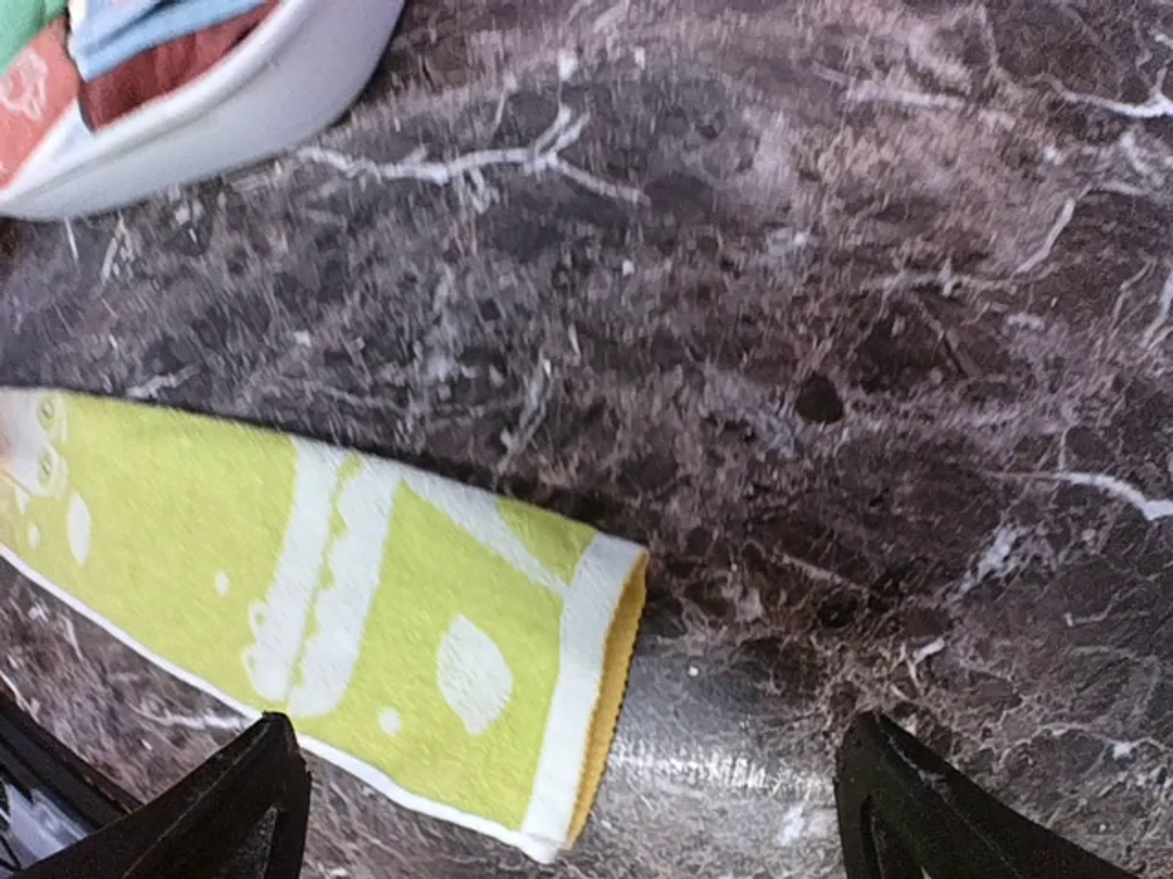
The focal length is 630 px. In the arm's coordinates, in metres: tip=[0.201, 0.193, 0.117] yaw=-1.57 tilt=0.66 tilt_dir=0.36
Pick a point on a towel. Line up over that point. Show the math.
Towel: at (437, 627)
Where the gripper would land: (658, 653)
Error right in the image ≈ -0.075 m
Error up in the image ≈ 0.007 m
Image right, in the arm's axes = (cos(yaw), sin(yaw)) = (cos(-1.57), sin(-1.57)) = (0.001, -1.000)
Image up, in the arm's axes = (-sin(yaw), cos(yaw)) = (1.000, 0.001)
Move = error right × image right + error up × image up = -0.075 × (0.001, -1.000) + 0.007 × (1.000, 0.001) = (0.007, 0.075) m
Target = tip + move = (0.201, 0.193) + (0.007, 0.075) = (0.208, 0.268) m
Distance to move = √(0.007² + 0.075²) = 0.075 m
Lined up to begin with (within 0.02 m)? 0.075 ≥ 0.02, so no
